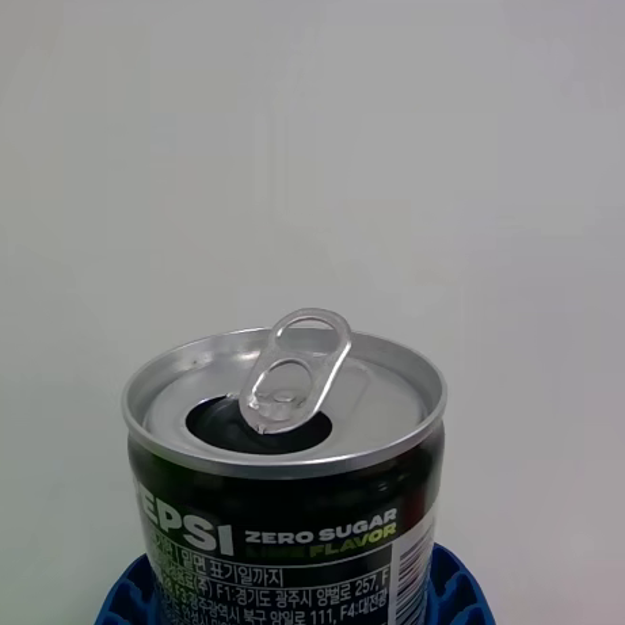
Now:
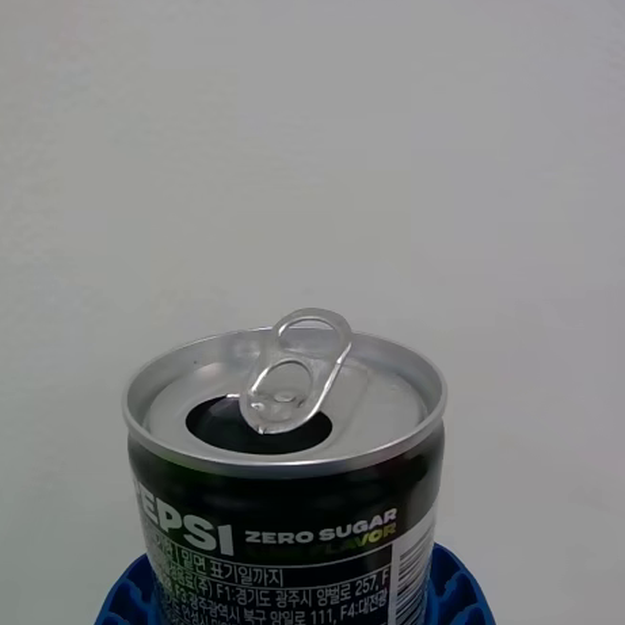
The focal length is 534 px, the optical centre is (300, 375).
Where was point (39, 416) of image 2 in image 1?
[101, 346]
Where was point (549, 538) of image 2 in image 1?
[443, 499]
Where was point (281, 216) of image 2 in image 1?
[299, 232]
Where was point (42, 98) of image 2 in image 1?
[161, 125]
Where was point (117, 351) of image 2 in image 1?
[169, 306]
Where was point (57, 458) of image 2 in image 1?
[106, 381]
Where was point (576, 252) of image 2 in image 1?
[481, 292]
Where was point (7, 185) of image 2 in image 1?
[123, 176]
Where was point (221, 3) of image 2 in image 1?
[287, 92]
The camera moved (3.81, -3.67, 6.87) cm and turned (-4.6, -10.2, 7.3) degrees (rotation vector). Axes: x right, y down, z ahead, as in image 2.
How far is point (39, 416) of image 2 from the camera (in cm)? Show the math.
Match in image 1: (101, 346)
Lens distortion: small
Corrected for the turn = (101, 346) rotated by (4.6, 10.2, -7.3) degrees = (198, 324)
Disparity in x = 198 − 39 = 159 px
Pixels from centre = 198 − 300 = -102 px
Depth = (focal length × move right − pixels from centre × move ahead) ÷ disparity = (534 × 3.81 − (-102) × 6.87) ÷ 159 = (2034.54 − (-700.74)) ÷ 159 = 2735.28 ÷ 159 = 17.2 cm
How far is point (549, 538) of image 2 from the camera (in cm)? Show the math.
Match in image 1: (443, 499)
Lens distortion: small
Corrected for the turn = (443, 499) rotated by (4.6, 10.2, -7.3) degrees = (561, 435)
Disparity in y = 435 − 538 = -103 px
Pixels from centre = 435 − 375 = 60 px
Depth = (focal length × move down − pixels from centre × move ahead) ÷ disparity = (534 × (-3.67) − 60 × 6.87) ÷ (-103) = (-1959.78 − 412.2) ÷ (-103) = -2371.98 ÷ (-103) = 23.0 cm
